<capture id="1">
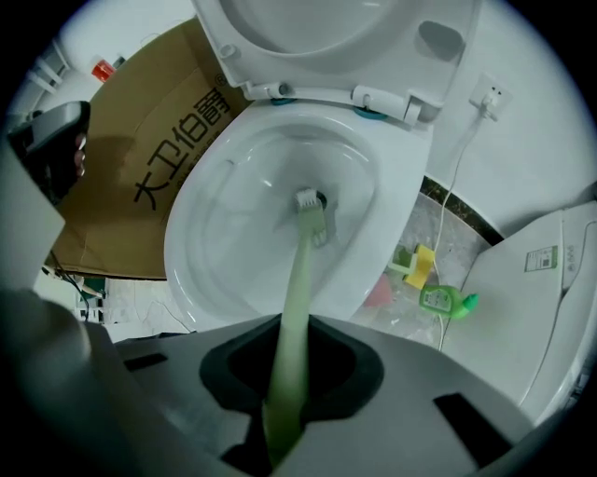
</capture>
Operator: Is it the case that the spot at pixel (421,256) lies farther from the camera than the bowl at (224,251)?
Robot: Yes
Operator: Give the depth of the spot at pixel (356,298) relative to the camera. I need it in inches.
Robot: 4.5
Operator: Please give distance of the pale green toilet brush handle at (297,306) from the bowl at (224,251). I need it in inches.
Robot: 9.2
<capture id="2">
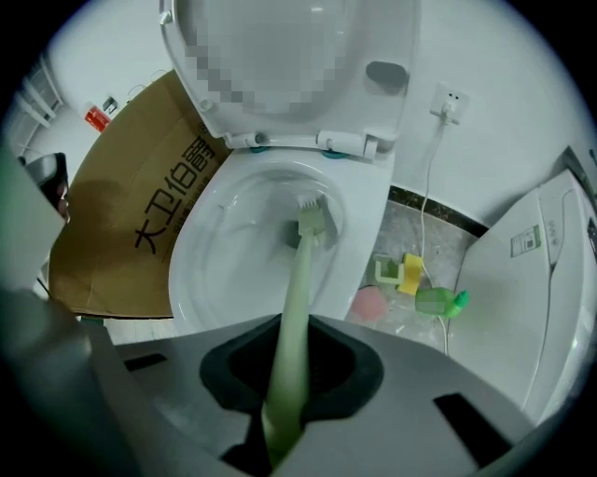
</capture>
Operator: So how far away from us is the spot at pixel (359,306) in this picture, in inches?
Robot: 17.4
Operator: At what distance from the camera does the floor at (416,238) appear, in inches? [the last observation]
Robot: 18.5
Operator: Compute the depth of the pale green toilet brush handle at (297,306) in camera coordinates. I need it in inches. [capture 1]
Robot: 4.0
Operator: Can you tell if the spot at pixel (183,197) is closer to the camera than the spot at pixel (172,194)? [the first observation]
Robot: Yes
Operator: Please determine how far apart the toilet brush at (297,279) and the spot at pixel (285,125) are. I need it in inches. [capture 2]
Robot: 9.2
